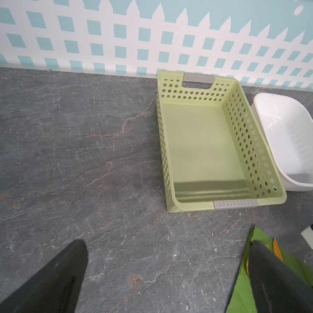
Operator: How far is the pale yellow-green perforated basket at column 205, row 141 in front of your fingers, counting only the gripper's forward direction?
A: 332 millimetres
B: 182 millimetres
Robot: A
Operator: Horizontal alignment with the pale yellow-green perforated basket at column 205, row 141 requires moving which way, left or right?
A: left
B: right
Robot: B
